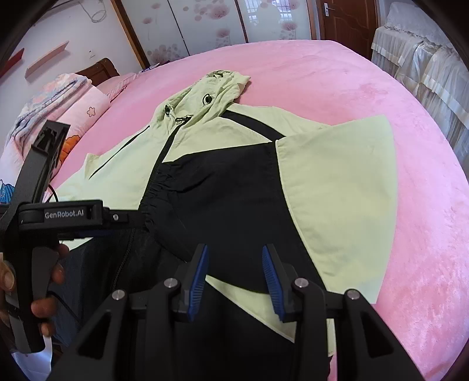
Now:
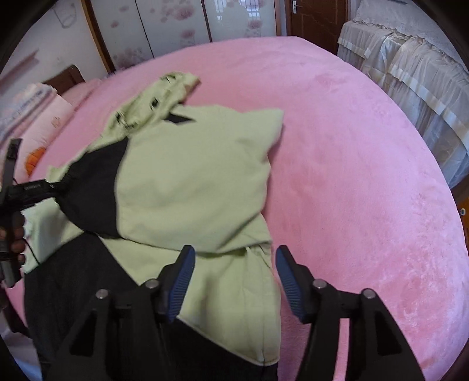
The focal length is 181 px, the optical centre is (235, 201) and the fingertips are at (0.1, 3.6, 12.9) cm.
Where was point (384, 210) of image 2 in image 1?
[424, 220]
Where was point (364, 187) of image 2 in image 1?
[410, 198]
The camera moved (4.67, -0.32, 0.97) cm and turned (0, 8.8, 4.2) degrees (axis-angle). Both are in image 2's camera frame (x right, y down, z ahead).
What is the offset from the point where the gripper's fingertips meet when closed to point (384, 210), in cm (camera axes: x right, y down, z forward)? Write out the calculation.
In image 1: (424, 220)
Lens distortion: too large to triangulate
Estimated depth ≈ 15.5 cm
Right of the camera ≈ 17.2 cm
Down from the camera ≈ 1.0 cm
From the fingertips = (right, down, depth) - fingertips = (17.2, 1.0, 15.5) - (0.1, 3.6, 12.9) = (17.1, -2.6, 2.6) cm
Is that point where the fingertips would close? no
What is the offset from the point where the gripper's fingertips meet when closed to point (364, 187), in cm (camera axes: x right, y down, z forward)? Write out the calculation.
In image 1: (410, 198)
Lens distortion: too large to triangulate
Estimated depth ≈ 17.4 cm
Right of the camera ≈ 15.5 cm
Down from the camera ≈ -1.7 cm
From the fingertips = (right, down, depth) - fingertips = (15.5, -1.7, 17.4) - (0.1, 3.6, 12.9) = (15.4, -5.3, 4.5) cm
Is that point where the fingertips would close? no
